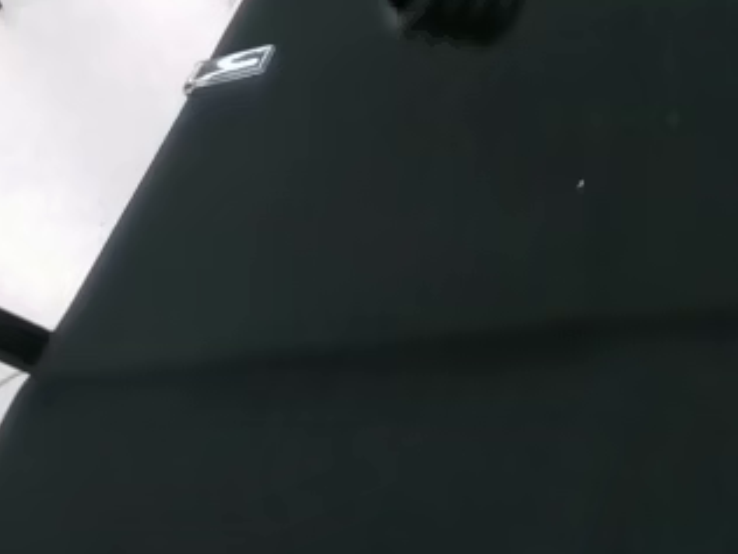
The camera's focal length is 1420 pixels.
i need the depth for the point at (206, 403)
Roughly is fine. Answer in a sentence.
Looking through the camera, the point at (206, 403) is about 505 mm away.
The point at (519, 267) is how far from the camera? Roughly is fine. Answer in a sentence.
The point at (519, 267) appears at a camera distance of 475 mm.
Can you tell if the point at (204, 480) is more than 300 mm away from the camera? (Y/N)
Y.
